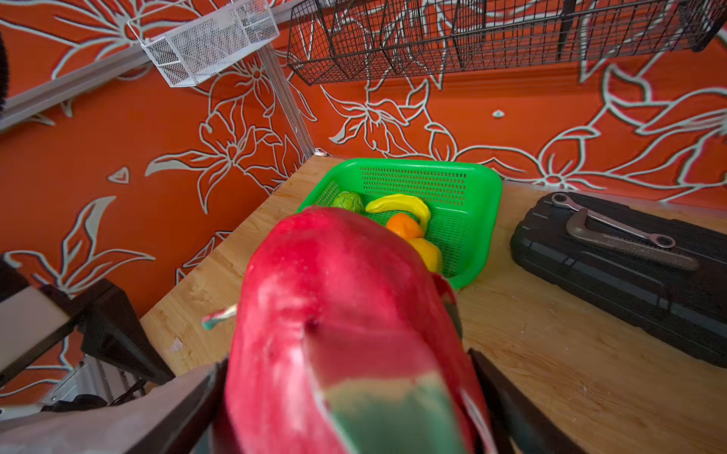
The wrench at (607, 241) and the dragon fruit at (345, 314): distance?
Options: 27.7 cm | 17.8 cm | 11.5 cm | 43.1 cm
43.1 cm
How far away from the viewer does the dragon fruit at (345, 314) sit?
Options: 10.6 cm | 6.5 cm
6.5 cm
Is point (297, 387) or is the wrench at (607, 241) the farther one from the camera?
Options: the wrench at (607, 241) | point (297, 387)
the wrench at (607, 241)
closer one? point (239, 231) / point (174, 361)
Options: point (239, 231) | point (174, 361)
point (174, 361)
